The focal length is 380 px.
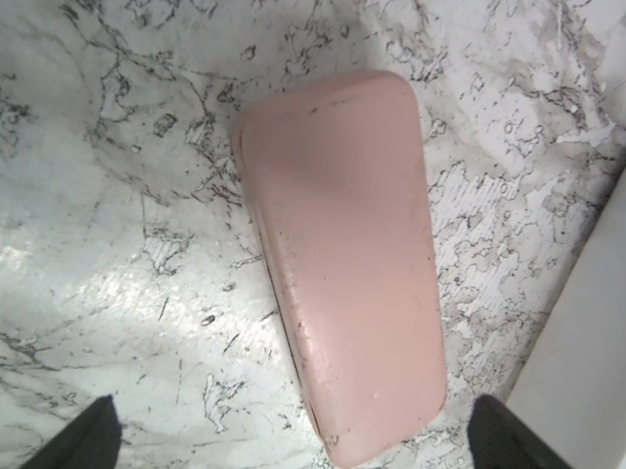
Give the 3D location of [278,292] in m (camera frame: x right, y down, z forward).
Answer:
(-0.014, 0.020, 0.146)

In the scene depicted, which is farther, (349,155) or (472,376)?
(472,376)

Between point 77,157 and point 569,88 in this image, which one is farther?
point 569,88

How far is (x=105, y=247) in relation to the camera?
0.449 ft

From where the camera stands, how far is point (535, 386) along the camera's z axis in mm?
247

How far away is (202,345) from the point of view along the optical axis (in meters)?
0.167

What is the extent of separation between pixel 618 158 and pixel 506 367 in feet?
0.461

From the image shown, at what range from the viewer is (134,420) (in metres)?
0.165

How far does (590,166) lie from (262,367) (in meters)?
0.219

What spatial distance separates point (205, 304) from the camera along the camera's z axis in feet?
0.530

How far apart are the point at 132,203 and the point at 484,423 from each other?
0.410 ft

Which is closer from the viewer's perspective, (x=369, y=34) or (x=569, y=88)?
(x=369, y=34)

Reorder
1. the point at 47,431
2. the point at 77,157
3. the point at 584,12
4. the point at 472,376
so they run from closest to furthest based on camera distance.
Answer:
1. the point at 77,157
2. the point at 47,431
3. the point at 584,12
4. the point at 472,376

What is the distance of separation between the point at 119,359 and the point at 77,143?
0.083 m

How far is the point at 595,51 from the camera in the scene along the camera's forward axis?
208 millimetres

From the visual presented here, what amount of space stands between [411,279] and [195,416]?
11.4cm

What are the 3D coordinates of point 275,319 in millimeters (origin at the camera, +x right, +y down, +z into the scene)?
(-18, 36, 178)

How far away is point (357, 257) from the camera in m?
0.147

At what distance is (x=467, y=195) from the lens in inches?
8.00

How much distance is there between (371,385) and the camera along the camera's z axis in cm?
17.2

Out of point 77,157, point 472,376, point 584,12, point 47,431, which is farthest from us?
point 472,376

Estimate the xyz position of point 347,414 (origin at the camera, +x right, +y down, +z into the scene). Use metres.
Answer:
(0.014, 0.072, 0.173)

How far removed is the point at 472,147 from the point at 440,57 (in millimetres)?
48
